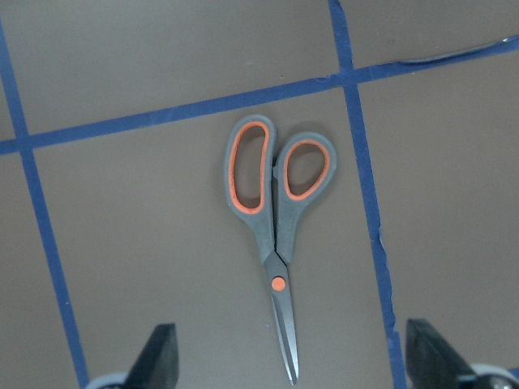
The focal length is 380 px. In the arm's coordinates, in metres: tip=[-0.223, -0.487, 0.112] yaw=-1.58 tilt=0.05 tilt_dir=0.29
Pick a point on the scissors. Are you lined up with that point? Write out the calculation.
Scissors: pixel (274, 241)
Where the gripper would land: (281, 265)
Error right in the picture ~ -0.004 m
Error up in the picture ~ 0.019 m
Picture right, in the arm's axes = (cos(yaw), sin(yaw)) = (cos(-1.58), sin(-1.58)) = (-0.009, -1.000)
Picture up, in the arm's axes = (-sin(yaw), cos(yaw)) = (1.000, -0.009)
Move = error right * picture right + error up * picture up = -0.004 * (-0.009, -1.000) + 0.019 * (1.000, -0.009) = (0.019, 0.004) m
Goal = tip + move = (-0.223, -0.487) + (0.019, 0.004) = (-0.204, -0.483) m
Distance to move = sqrt(0.019**2 + 0.004**2) = 0.019 m
Lined up (within 0.02 m)? 0.019 < 0.02, so yes
